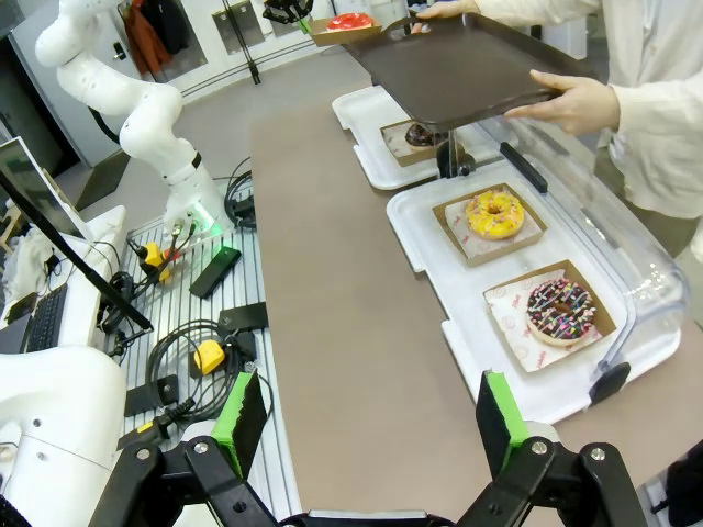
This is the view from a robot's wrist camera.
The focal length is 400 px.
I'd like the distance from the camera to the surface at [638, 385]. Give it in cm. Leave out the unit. 40.4
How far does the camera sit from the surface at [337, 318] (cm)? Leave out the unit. 59.4
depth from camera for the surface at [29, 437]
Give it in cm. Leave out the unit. 27.7
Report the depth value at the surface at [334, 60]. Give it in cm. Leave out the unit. 346.4
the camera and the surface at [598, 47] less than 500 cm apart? Yes.
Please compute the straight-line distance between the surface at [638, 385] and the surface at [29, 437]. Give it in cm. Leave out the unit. 70.3
